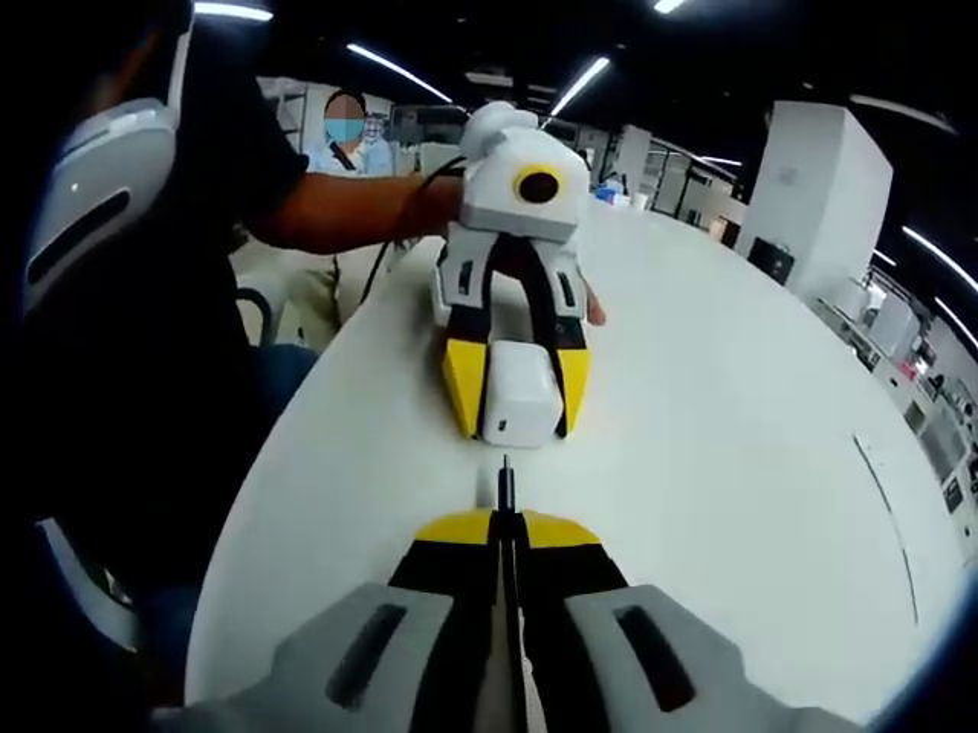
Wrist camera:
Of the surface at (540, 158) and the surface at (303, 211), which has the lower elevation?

the surface at (303, 211)

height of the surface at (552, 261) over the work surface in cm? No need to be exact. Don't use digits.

seven centimetres

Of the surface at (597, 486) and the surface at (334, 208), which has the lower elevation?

the surface at (597, 486)

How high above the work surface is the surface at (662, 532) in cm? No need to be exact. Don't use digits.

zero centimetres

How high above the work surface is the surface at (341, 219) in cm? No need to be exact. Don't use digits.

six centimetres

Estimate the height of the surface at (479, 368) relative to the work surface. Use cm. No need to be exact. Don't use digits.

three centimetres

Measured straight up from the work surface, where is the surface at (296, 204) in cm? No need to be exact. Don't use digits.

eight centimetres

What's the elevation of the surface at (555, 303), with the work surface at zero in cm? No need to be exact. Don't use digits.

five centimetres

